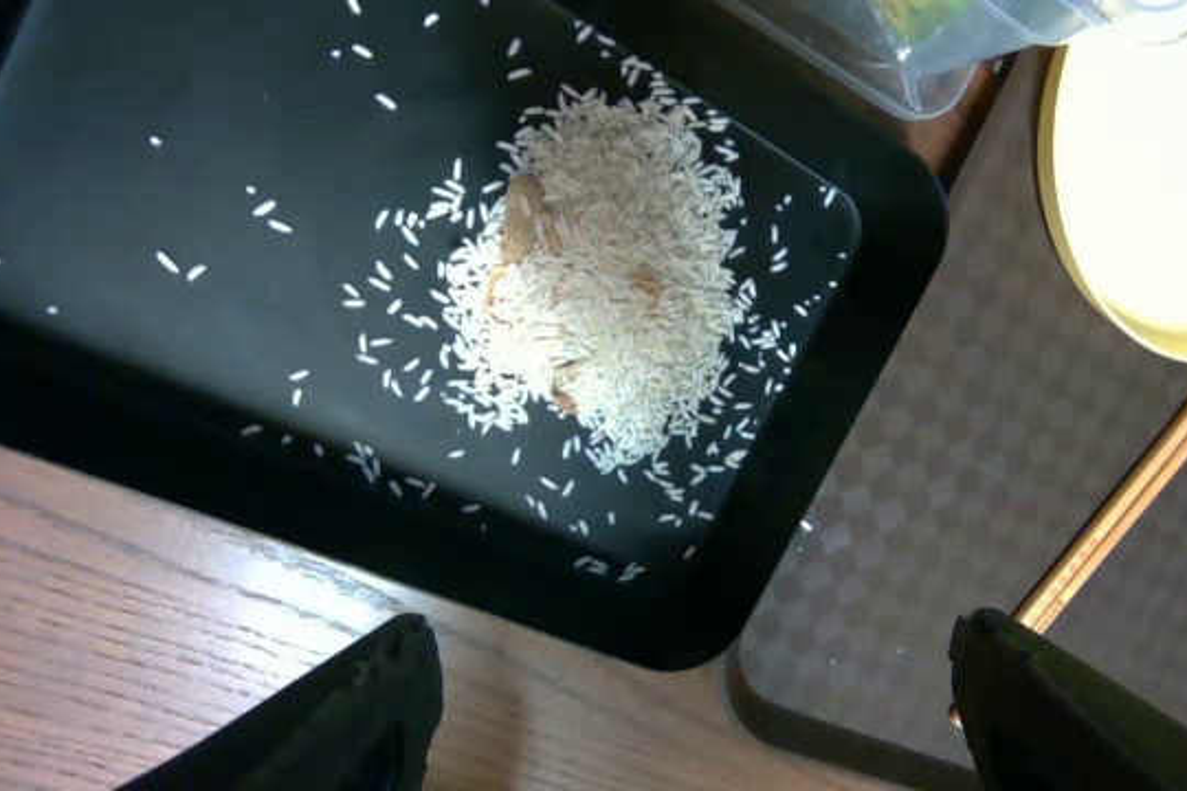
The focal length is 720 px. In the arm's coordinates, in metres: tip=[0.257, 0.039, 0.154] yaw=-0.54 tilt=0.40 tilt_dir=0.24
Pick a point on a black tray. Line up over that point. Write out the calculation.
Black tray: pixel (137, 376)
Spot straight below the gripper: (555, 412)
Error right in the picture ≈ -0.125 m
Error up in the picture ≈ 0.016 m
Picture right, in the arm's axes = (cos(yaw), sin(yaw)) = (cos(-0.54), sin(-0.54)) = (0.858, -0.514)
Picture up, in the arm's axes = (-sin(yaw), cos(yaw)) = (0.514, 0.858)
Move = error right × picture right + error up × picture up = -0.125 × (0.858, -0.514) + 0.016 × (0.514, 0.858) = (-0.099, 0.078) m
Goal = tip + move = (0.257, 0.039) + (-0.099, 0.078) = (0.158, 0.117) m
Length of the move = √((-0.099)² + 0.078²) = 0.126 m
Already lined up (within 0.02 m)? 0.126 ≥ 0.02, so no
